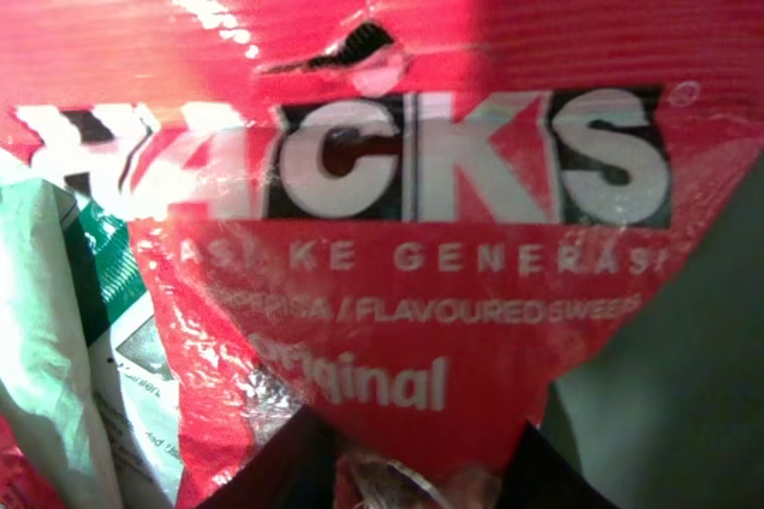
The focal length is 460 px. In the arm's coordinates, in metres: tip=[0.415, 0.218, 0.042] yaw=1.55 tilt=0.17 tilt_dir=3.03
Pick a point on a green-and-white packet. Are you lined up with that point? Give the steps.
Green-and-white packet: pixel (44, 325)
Where the gripper would land: (398, 417)
Gap right in the picture ≈ -0.070 m
Gap up in the picture ≈ 0.020 m
Picture right, in the arm's axes = (cos(yaw), sin(yaw)) = (cos(1.55), sin(1.55)) = (0.021, 1.000)
Picture up, in the arm's axes = (-sin(yaw), cos(yaw)) = (-1.000, 0.021)
Move = gap right × picture right + gap up × picture up = -0.070 × (0.021, 1.000) + 0.020 × (-1.000, 0.021) = (-0.021, -0.070) m
Goal = tip + move = (0.415, 0.218) + (-0.021, -0.070) = (0.394, 0.148) m
Distance to move = √((-0.021)² + (-0.070)²) = 0.073 m
Lined up (within 0.02 m)? 0.073 ≥ 0.02, so no
